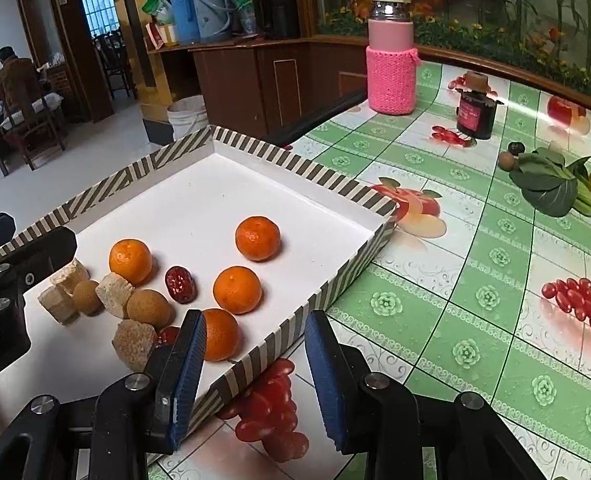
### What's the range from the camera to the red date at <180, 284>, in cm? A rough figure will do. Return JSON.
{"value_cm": 21}

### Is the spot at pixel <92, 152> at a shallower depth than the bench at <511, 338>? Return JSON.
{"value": false}

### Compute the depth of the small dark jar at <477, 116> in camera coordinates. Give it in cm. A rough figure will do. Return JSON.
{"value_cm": 38}

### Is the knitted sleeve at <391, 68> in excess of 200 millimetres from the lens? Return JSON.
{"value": true}

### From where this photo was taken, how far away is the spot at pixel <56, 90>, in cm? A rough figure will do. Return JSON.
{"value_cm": 272}

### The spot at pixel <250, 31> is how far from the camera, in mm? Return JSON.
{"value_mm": 1344}

